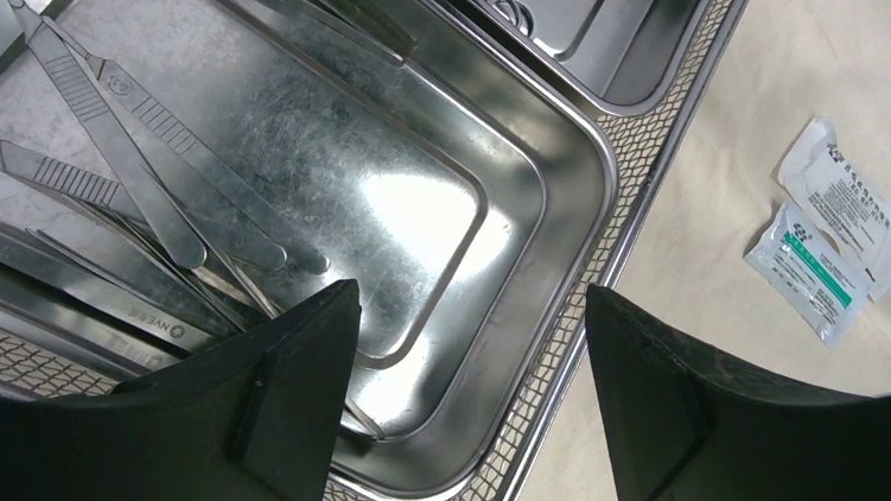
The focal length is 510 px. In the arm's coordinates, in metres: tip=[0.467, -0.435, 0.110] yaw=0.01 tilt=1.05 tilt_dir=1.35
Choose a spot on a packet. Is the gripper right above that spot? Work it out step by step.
Packet: pixel (823, 286)
Where the gripper would land: (407, 295)
Offset right in the image: about 0.269 m
Offset up in the image: about 0.006 m
Image right, in the arm's axes = (cos(yaw), sin(yaw)) = (cos(0.01), sin(0.01)) = (1.000, 0.010)
Image up, in the arm's axes = (-sin(yaw), cos(yaw)) = (-0.010, 1.000)
Move = offset right * image right + offset up * image up = 0.269 * (1.000, 0.010) + 0.006 * (-0.010, 1.000) = (0.269, 0.009) m
Goal = tip + move = (0.467, -0.435) + (0.269, 0.009) = (0.736, -0.426) m
Distance to move = sqrt(0.269^2 + 0.009^2) = 0.269 m
Lined up (within 0.02 m)? 0.269 >= 0.02, so no
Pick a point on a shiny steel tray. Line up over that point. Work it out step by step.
Shiny steel tray: pixel (421, 156)
Where the gripper would land: (407, 295)
Offset right in the image: about 0.004 m
Offset up in the image: about 0.060 m
Image right, in the arm's axes = (cos(yaw), sin(yaw)) = (cos(0.01), sin(0.01)) = (1.000, 0.010)
Image up, in the arm's axes = (-sin(yaw), cos(yaw)) = (-0.010, 1.000)
Move = offset right * image right + offset up * image up = 0.004 * (1.000, 0.010) + 0.060 * (-0.010, 1.000) = (0.003, 0.060) m
Goal = tip + move = (0.467, -0.435) + (0.003, 0.060) = (0.470, -0.375) m
Distance to move = sqrt(0.003^2 + 0.060^2) = 0.060 m
Lined up before moving (within 0.02 m)? 0.060 >= 0.02, so no
